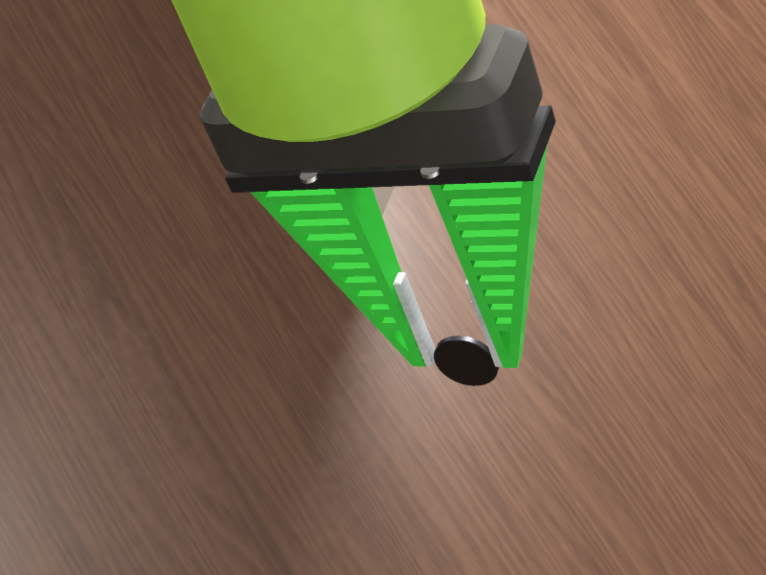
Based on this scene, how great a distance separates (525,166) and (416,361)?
0.317ft

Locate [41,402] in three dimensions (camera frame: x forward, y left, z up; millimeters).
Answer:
(1321, 301, -102)

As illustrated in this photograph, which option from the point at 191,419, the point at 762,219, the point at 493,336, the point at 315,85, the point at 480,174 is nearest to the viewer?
the point at 315,85

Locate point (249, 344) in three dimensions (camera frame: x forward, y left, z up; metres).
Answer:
(1.390, 0.124, -0.053)

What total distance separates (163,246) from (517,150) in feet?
3.539

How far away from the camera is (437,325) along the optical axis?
56.72 inches

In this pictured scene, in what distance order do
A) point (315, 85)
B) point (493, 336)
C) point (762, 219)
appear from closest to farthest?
point (315, 85) → point (493, 336) → point (762, 219)

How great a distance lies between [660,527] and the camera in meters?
1.393

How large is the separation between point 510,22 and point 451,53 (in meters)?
1.314

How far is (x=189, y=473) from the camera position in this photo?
1320 mm

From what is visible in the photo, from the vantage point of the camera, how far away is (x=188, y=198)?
1446 mm

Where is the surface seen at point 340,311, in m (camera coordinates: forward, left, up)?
(1.425, 0.041, -0.023)

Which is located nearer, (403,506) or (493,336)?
(493,336)

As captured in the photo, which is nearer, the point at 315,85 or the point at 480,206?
the point at 315,85

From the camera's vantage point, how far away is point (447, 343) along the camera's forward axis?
1.418 ft

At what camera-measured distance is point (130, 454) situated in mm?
1317

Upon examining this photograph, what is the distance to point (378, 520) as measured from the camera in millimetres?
1338

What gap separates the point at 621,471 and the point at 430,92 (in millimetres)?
1110

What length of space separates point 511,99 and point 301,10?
5.8 centimetres

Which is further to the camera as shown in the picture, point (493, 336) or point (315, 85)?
point (493, 336)

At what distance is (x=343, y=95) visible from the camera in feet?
1.105

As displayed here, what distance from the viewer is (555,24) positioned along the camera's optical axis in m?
1.643

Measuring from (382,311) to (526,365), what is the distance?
1.025m
